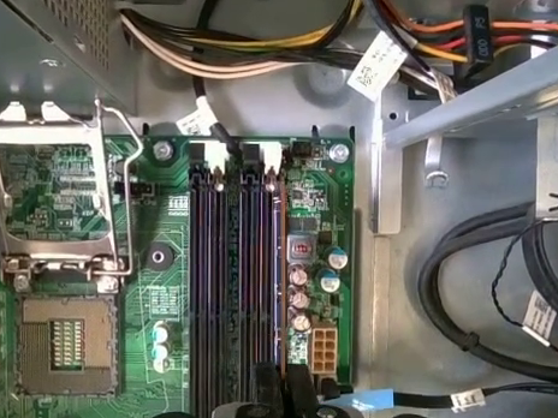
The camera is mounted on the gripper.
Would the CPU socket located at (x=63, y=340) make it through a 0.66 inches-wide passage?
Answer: No.
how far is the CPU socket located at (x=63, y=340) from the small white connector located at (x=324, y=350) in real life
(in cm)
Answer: 11 centimeters.
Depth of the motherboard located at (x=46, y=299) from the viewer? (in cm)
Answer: 19 centimeters.
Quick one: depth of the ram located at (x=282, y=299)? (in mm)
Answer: 184 millimeters.
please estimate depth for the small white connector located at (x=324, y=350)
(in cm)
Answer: 19 centimeters.
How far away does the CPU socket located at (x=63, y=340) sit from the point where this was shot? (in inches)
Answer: 8 inches.
